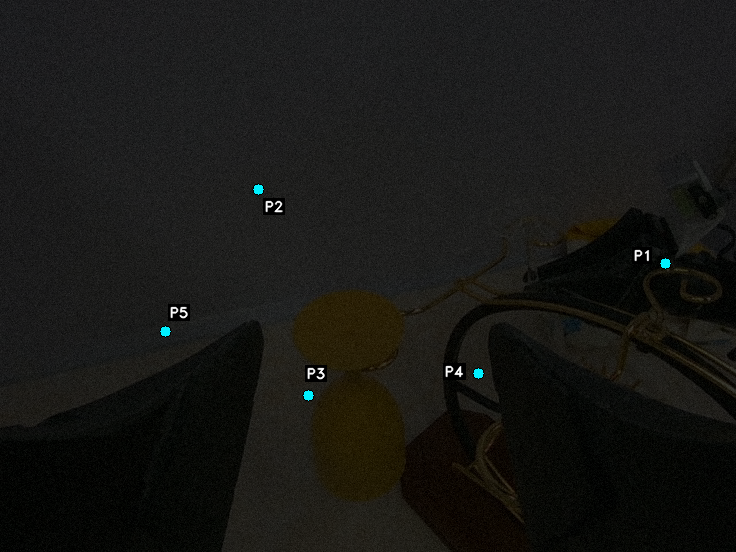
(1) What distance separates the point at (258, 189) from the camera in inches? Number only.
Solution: 21.0
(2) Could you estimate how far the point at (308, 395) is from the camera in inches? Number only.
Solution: 21.7
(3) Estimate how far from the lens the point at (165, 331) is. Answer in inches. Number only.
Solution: 24.1
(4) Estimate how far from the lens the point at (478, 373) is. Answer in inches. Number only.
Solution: 22.8
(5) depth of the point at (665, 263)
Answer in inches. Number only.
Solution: 13.9
